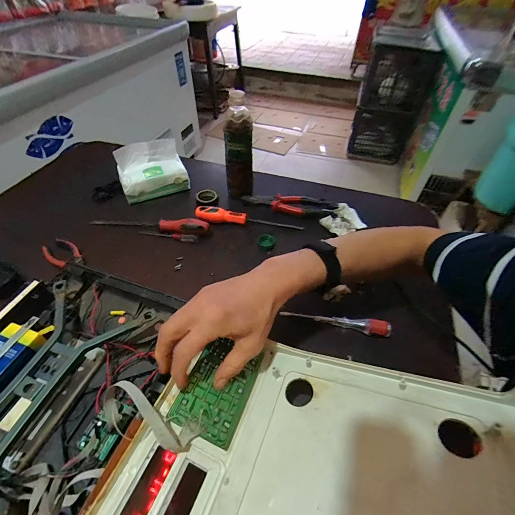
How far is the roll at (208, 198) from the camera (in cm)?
64.9
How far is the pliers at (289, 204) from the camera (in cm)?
61.7
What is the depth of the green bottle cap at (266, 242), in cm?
55.3
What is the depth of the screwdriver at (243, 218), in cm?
59.0
